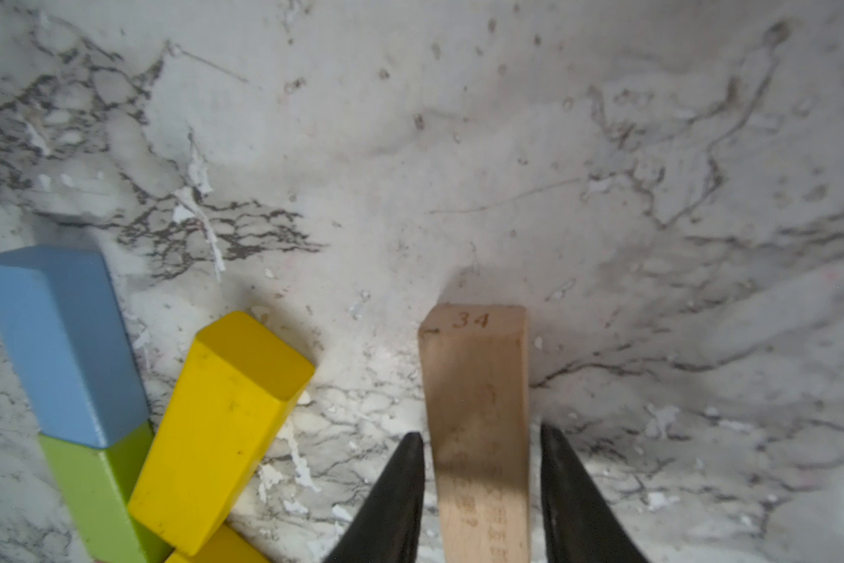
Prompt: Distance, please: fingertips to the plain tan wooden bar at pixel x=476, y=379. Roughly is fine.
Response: Roughly 3 centimetres.

